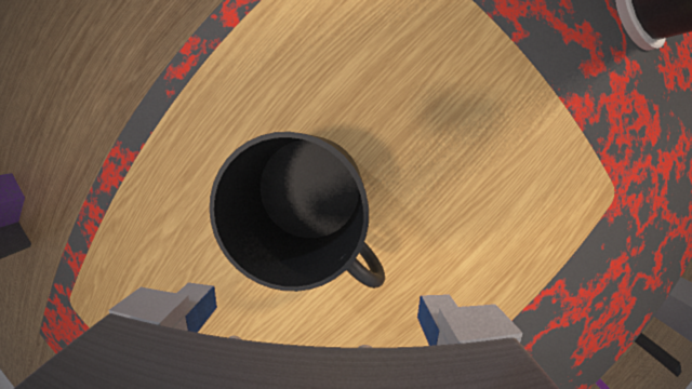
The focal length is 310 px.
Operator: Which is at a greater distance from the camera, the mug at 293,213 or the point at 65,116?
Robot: Farther: the point at 65,116
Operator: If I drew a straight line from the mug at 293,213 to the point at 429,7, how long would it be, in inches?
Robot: Estimated: 8.7 inches.
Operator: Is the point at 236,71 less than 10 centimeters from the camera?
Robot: No.
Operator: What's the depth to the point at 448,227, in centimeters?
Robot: The depth is 27.0 centimeters.
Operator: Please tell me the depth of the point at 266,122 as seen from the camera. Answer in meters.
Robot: I'd estimate 0.257 meters.
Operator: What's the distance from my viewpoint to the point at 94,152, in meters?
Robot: I'd say 1.168 meters.
